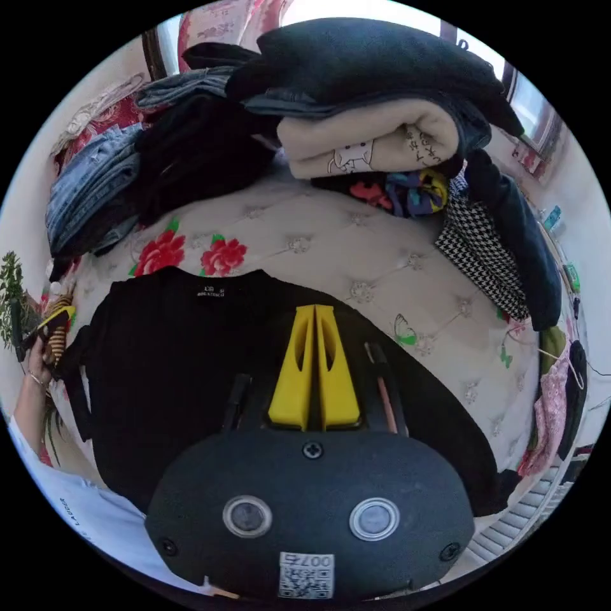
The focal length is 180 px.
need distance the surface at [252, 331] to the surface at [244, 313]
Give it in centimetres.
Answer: About 3.2 cm apart.
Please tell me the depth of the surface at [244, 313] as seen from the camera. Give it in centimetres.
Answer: Maybe 25.8 cm.
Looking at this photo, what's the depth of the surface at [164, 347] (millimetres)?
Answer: The depth is 240 mm.
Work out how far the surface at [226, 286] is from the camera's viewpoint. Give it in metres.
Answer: Around 0.279 m.
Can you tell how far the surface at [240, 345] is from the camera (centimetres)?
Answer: 24.2 cm or so.
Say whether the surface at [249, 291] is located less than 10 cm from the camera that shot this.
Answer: no
